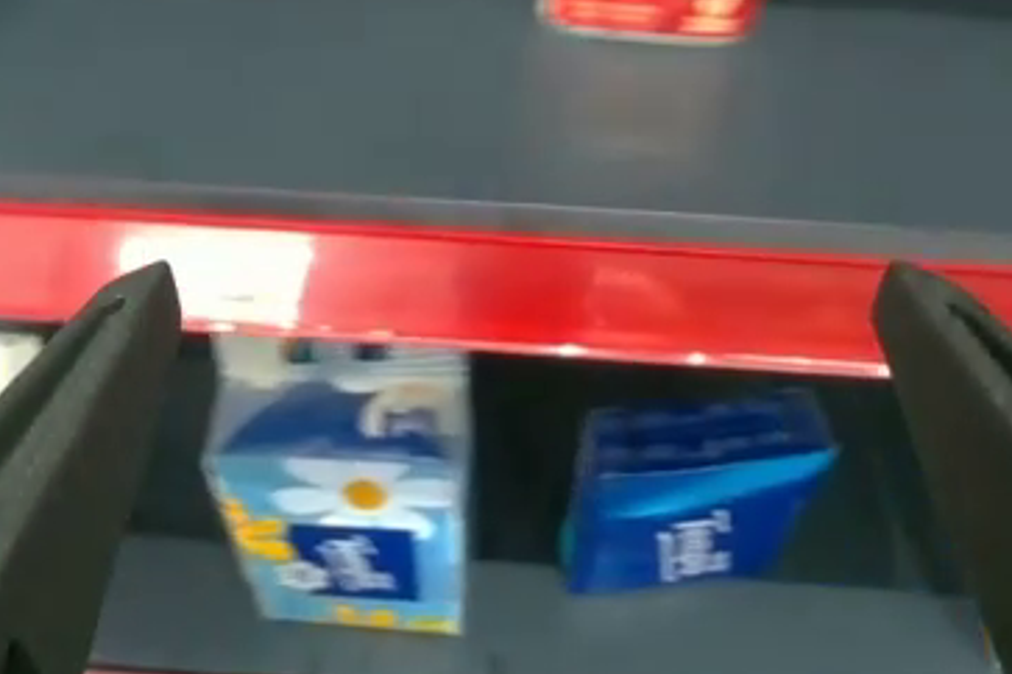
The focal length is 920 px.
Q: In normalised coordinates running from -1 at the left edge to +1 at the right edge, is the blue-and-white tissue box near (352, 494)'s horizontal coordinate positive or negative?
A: negative
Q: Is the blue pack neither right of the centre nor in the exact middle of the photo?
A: no
